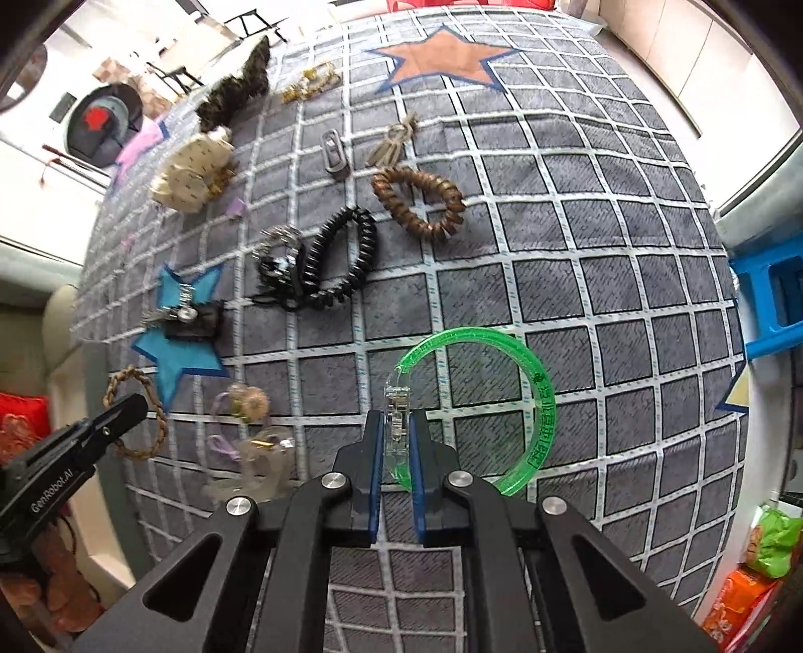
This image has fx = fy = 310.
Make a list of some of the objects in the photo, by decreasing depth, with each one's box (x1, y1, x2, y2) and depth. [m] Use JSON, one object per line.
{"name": "gold hair clip", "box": [207, 162, 238, 199], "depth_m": 0.216}
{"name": "bunch of keys", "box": [142, 284, 224, 342], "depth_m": 0.193}
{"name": "cream fabric scrunchie", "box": [150, 127, 234, 213], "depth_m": 0.187}
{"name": "black coiled hair tie", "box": [252, 207, 377, 310], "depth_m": 0.175}
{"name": "brown coiled hair tie", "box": [371, 167, 466, 242], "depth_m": 0.162}
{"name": "clear plastic hair clip", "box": [203, 426, 296, 503], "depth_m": 0.159}
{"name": "clear plastic hair clip", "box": [384, 368, 411, 480], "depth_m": 0.130}

